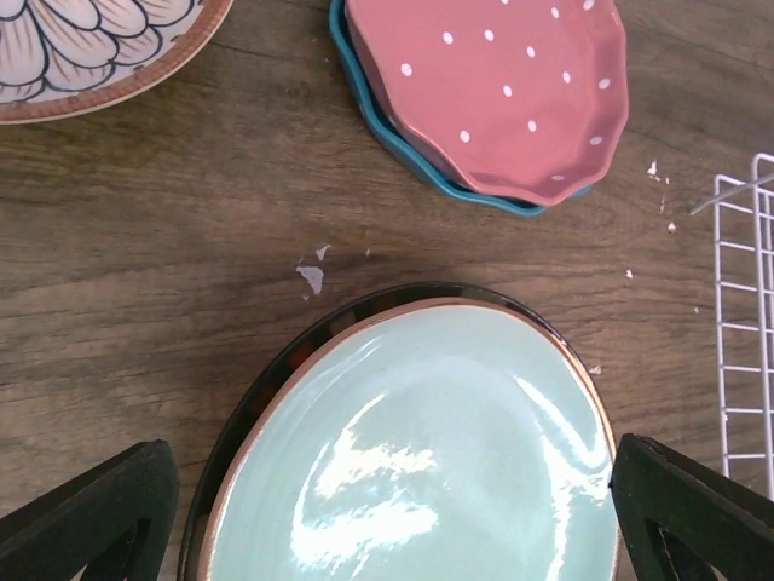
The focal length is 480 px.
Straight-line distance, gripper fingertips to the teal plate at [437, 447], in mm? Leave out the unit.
130
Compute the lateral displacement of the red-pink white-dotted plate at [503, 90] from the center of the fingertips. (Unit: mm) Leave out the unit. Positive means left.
-62
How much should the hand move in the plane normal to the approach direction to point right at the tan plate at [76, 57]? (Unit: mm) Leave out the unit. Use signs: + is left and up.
126, 79
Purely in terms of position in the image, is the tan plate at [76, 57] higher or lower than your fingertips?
higher
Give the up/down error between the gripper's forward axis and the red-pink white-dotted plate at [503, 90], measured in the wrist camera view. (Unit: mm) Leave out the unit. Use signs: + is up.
64
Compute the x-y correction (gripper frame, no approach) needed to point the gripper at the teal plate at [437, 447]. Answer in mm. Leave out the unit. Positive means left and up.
-20, -84
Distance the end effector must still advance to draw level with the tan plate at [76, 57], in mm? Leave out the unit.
136
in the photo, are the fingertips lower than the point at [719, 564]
no
